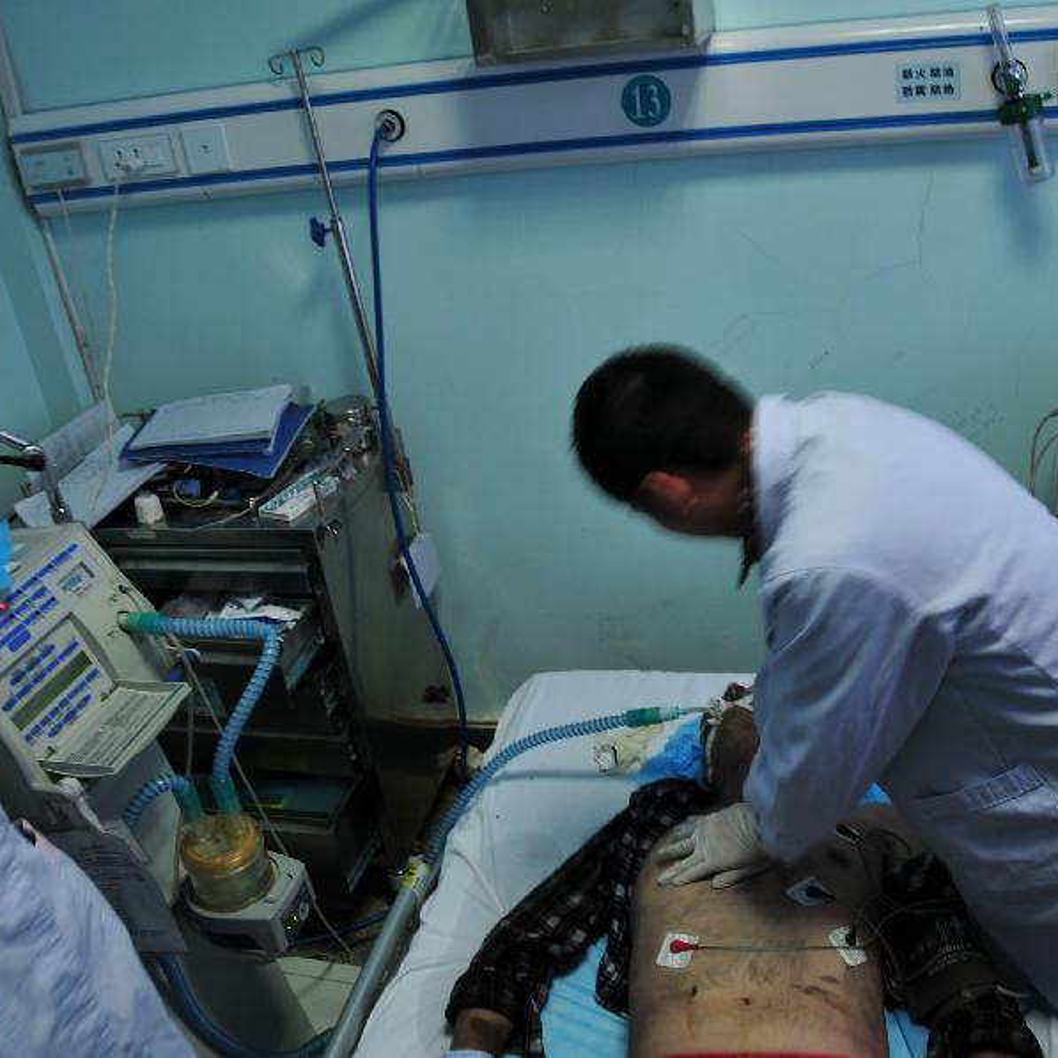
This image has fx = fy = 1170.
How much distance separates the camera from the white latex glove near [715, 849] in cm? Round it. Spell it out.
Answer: one hundred forty-nine centimetres
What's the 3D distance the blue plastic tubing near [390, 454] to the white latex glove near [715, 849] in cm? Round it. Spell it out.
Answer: one hundred four centimetres
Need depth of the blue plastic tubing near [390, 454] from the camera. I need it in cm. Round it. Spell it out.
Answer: two hundred twenty centimetres
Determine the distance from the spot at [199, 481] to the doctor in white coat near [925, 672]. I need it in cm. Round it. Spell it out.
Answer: one hundred thirty-five centimetres
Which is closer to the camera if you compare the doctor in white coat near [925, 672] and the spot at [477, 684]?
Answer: the doctor in white coat near [925, 672]
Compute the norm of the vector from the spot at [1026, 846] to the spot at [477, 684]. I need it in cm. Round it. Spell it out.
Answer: one hundred forty-four centimetres
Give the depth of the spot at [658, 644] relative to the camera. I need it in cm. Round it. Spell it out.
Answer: two hundred forty-one centimetres
